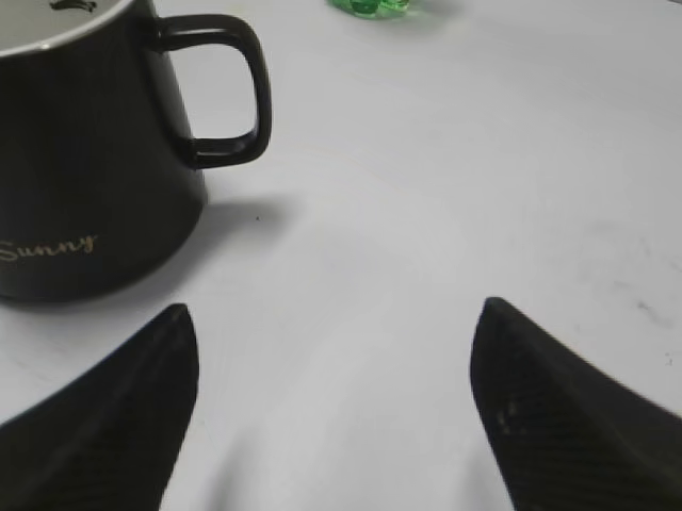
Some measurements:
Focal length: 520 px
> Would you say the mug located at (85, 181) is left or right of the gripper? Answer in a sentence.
To line up with the mug located at (85, 181), the gripper must shift left.
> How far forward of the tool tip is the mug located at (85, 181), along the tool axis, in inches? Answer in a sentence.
Measured along the approach axis, the fingertips are short of the mug located at (85, 181) by 1.8 in.
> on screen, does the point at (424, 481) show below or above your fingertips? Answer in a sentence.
In the camera image, the point at (424, 481) is below the fingertips.
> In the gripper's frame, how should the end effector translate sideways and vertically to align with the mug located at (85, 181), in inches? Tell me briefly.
Go 2.8 in left and 1.0 in up.
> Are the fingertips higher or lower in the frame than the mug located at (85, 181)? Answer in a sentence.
In the frame, the fingertips appear lower than the mug located at (85, 181).
